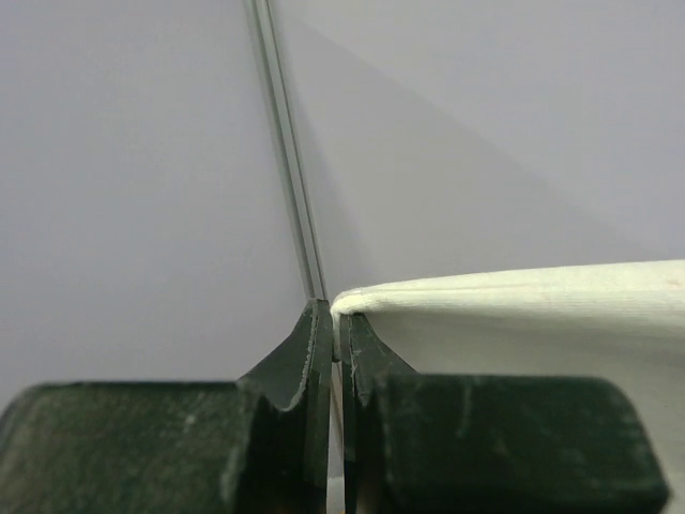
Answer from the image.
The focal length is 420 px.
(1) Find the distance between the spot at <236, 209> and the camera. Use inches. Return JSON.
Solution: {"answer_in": 24.2}
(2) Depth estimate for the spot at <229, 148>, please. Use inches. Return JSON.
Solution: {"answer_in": 23.6}
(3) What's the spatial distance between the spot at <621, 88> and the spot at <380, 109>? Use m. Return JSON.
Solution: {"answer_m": 0.297}
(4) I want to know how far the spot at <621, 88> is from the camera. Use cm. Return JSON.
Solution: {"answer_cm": 49.4}
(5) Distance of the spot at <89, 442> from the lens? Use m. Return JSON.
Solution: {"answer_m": 0.031}
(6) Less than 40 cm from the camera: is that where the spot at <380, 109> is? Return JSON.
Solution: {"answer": false}
